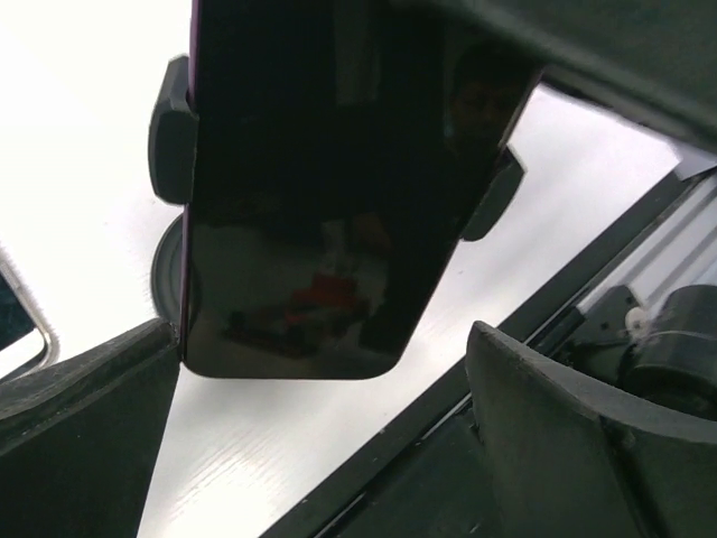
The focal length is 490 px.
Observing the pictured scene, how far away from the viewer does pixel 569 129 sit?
0.46m

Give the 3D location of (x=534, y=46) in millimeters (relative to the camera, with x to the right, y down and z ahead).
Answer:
(30, -38, 84)

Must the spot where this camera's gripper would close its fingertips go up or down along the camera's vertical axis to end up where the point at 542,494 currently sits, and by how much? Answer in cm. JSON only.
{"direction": "down", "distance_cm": 2.5}

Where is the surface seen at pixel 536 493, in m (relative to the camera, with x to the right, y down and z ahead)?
(0.035, 0.044, 0.096)

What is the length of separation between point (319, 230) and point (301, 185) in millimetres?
14

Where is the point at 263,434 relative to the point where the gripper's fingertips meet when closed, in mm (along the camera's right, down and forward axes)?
(-47, 84, 148)

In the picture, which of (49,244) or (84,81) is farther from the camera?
(84,81)

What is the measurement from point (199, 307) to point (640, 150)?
496 mm

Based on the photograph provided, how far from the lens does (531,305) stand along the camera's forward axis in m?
0.40

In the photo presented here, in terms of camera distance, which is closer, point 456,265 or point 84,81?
point 84,81

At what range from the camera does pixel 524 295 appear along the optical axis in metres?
0.40

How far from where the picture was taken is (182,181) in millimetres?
109

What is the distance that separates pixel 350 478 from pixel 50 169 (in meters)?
0.27

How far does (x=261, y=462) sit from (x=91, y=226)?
0.579ft

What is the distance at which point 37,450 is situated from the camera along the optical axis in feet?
0.26

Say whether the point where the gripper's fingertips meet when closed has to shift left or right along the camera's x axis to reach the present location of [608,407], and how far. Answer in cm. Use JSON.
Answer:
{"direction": "right", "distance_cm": 5.3}

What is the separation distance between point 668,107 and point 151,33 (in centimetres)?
33.6

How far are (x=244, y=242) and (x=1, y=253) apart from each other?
224mm

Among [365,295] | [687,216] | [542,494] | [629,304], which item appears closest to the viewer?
[542,494]

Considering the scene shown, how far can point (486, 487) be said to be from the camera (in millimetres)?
344

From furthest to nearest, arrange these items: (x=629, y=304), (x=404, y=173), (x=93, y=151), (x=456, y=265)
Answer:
(x=629, y=304) → (x=456, y=265) → (x=93, y=151) → (x=404, y=173)

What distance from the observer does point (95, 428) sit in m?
0.10

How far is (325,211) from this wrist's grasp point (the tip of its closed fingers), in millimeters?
43

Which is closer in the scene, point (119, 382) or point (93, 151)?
point (119, 382)

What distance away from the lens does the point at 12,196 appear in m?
0.27

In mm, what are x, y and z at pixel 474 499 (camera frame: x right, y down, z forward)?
(80, 160, 338)

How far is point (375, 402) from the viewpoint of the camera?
0.33 m
